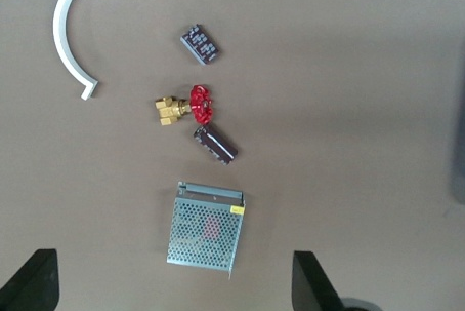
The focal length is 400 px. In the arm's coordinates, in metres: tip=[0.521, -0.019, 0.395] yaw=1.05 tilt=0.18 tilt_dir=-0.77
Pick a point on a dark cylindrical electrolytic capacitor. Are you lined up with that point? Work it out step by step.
Dark cylindrical electrolytic capacitor: at (215, 144)
Going straight down, the gripper lands at: (203, 96)
Gap right in the image ≈ 0.014 m
Gap up in the image ≈ -0.069 m
Image right, in the arm's axes = (cos(yaw), sin(yaw)) = (cos(1.05), sin(1.05)) = (0.498, 0.867)
Image up, in the arm's axes = (-sin(yaw), cos(yaw)) = (-0.867, 0.498)
Move = gap right * image right + gap up * image up = 0.014 * (0.498, 0.867) + (-0.069) * (-0.867, 0.498) = (0.067, -0.022) m
Goal = tip + move = (0.521, -0.019) + (0.067, -0.022) = (0.588, -0.041) m
Distance to move = sqrt(0.067^2 + (-0.022)^2) = 0.071 m
Lined up (within 0.02 m)? 0.071 >= 0.02, so no
